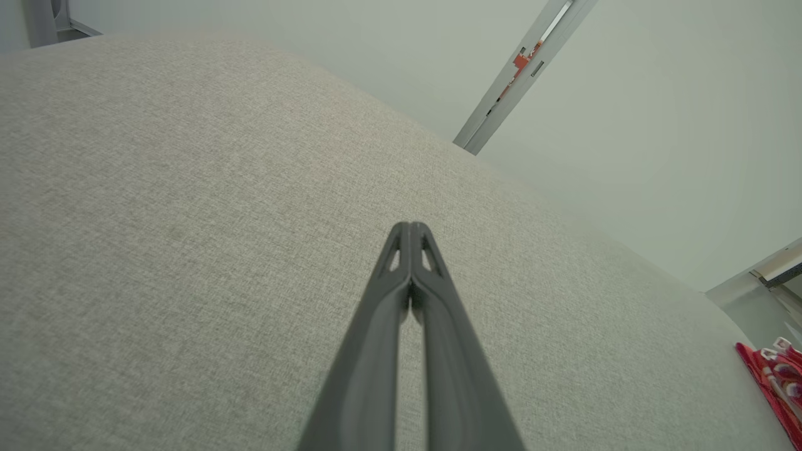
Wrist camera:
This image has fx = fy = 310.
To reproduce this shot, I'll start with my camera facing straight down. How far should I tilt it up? approximately 48 deg
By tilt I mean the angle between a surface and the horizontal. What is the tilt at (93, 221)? approximately 0 deg
